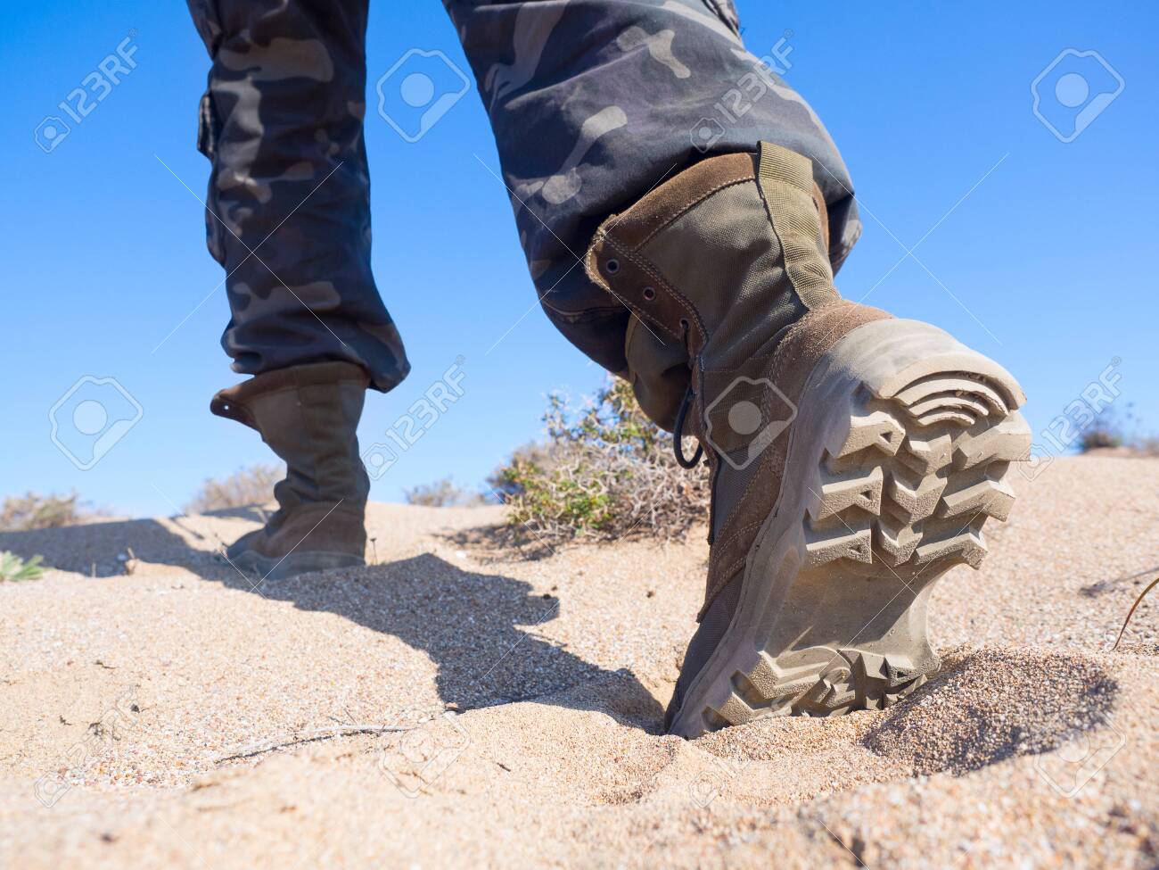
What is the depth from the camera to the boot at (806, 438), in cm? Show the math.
Opposite edges: (761, 142), (862, 711)
True span across the view ≈ 34.9 cm
Span in pixels = √((862 − 761)² + (711 − 142)²) = 578 px
Focal length ≈ 800 px
Depth = focal length × true span ÷ span in pixels = 800 × 34.9 ÷ 578 = 48.3 cm
